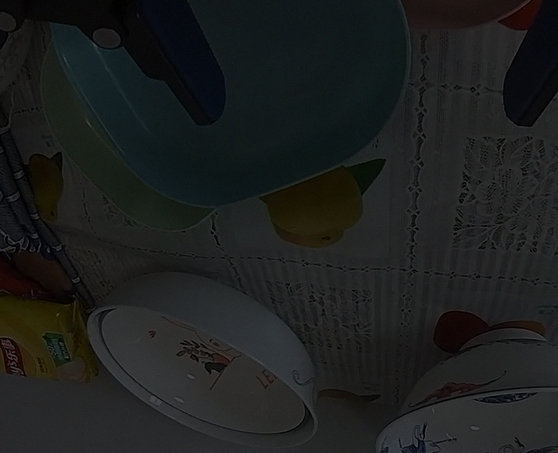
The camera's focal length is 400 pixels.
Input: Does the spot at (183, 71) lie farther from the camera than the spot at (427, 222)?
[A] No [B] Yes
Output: [A]
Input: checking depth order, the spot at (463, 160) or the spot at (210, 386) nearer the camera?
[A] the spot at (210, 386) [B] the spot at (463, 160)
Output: [B]
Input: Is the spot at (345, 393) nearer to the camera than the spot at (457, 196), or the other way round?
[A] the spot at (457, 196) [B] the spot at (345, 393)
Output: [A]
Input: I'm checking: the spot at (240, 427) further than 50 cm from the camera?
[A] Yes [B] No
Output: [B]
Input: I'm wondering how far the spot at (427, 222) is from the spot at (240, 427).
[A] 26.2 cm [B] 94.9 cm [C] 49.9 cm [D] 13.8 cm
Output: [A]
